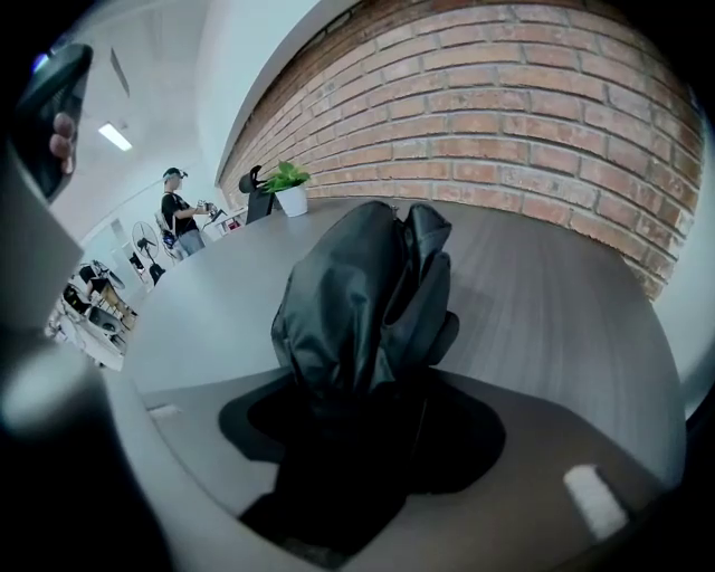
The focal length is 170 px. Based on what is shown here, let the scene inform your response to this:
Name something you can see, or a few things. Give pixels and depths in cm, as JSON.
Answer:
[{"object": "umbrella", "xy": [358, 296], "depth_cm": 8.1}]

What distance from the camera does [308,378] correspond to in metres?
0.077

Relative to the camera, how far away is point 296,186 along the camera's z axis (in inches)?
19.02

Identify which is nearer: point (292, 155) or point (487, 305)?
point (487, 305)

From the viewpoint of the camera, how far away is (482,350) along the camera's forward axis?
11.0 centimetres

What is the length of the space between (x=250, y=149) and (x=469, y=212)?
5.250 ft

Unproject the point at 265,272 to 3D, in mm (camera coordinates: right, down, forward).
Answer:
(-161, -16, 265)

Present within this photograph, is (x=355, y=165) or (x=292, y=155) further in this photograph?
(x=292, y=155)

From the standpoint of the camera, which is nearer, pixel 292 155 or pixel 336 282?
pixel 336 282

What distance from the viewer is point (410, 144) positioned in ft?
1.232

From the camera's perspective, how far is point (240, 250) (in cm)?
38.8

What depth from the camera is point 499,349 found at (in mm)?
106

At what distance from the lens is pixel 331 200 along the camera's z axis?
2.139ft

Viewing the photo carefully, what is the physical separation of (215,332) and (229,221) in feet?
6.911

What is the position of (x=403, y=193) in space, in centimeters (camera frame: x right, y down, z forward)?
(13.8, -27.4, 48.1)

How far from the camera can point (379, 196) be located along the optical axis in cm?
54.7

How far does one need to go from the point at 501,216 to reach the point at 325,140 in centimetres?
66.6

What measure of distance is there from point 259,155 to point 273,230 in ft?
3.424
